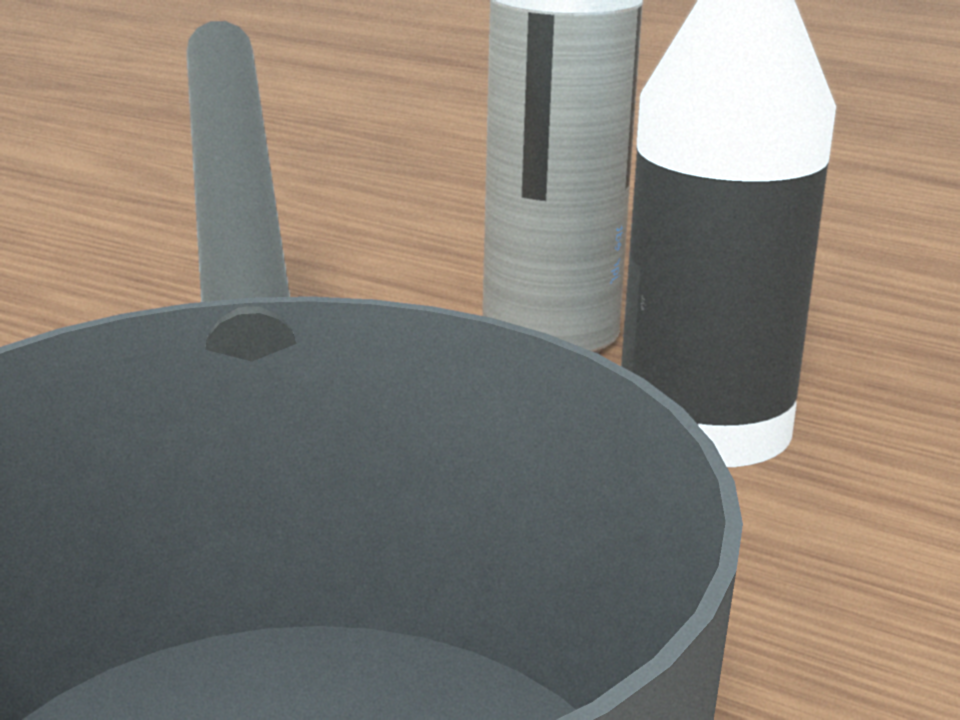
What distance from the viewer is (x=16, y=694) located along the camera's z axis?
32.9 cm

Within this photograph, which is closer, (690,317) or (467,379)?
(467,379)

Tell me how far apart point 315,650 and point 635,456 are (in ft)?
0.359

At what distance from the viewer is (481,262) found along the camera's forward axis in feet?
2.017

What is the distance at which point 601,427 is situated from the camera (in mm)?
308

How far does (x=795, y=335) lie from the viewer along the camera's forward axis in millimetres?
447

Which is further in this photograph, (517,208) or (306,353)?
(517,208)

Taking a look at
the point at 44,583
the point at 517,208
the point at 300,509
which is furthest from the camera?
the point at 517,208

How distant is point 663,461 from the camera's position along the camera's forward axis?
0.289 metres

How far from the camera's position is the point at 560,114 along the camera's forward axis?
48.1 cm

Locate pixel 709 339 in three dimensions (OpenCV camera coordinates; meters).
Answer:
(0.071, -0.006, 0.437)

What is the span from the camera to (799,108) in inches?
16.19

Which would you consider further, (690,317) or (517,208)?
(517,208)

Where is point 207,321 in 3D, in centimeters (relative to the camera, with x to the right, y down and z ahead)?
(-6.4, -0.9, 32.8)

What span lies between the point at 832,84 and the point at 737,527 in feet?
2.370

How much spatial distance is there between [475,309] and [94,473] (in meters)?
0.259

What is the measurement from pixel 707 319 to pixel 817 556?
0.079m

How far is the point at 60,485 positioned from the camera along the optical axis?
323mm

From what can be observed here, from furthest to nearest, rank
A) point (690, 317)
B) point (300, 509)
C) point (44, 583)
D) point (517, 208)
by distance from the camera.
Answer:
point (517, 208) → point (690, 317) → point (300, 509) → point (44, 583)

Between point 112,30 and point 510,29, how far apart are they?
24.00 inches

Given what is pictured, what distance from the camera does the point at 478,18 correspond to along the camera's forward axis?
1072 millimetres

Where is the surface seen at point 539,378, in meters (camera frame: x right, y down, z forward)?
(0.013, 0.004, 0.319)

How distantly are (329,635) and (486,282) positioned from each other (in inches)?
7.74
